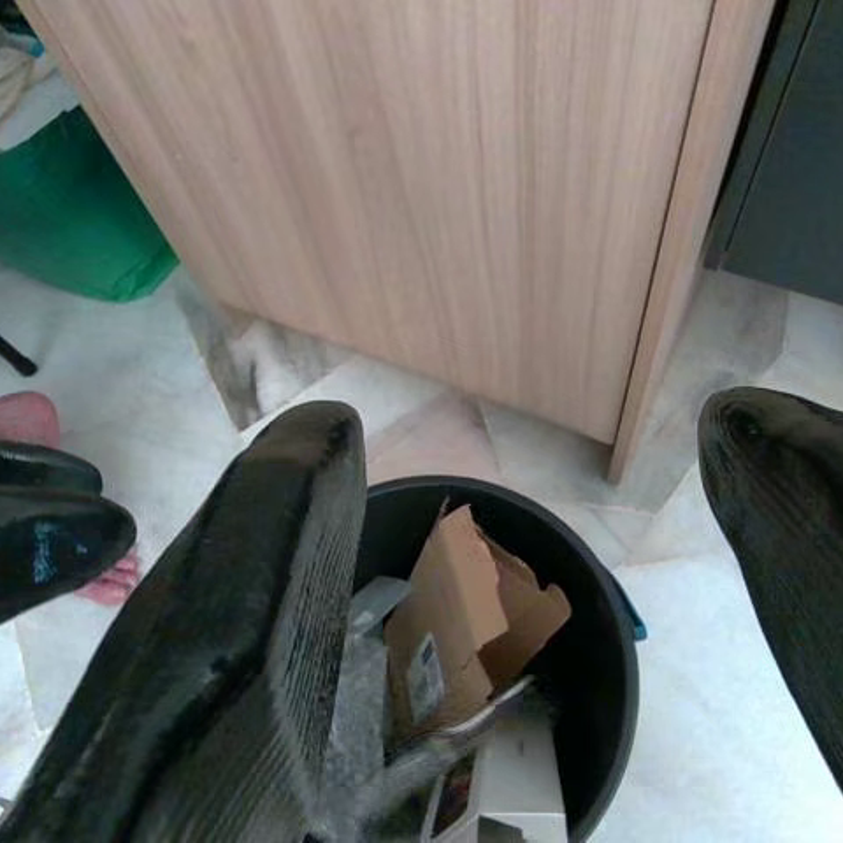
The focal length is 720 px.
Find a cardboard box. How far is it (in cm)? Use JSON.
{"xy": [476, 615], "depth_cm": 47.5}
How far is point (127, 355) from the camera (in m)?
0.93
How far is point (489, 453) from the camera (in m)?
0.83
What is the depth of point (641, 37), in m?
0.39
